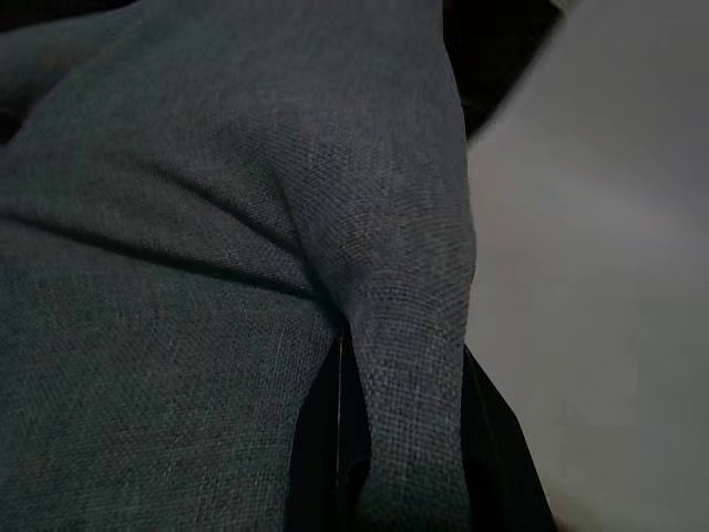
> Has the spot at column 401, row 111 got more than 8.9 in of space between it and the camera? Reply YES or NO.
NO
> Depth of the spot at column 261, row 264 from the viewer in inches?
4.3 in
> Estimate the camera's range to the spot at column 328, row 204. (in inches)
3.7 in
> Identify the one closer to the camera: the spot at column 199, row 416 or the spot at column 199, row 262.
The spot at column 199, row 416
